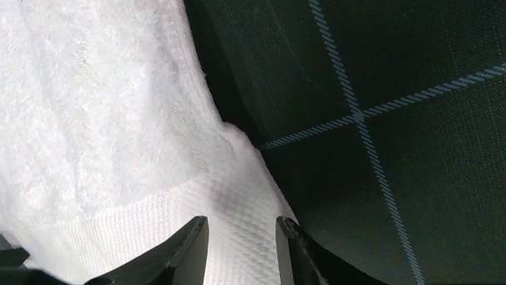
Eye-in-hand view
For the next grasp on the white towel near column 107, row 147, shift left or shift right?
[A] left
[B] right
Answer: A
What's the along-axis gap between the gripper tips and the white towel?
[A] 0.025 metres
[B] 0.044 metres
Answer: B
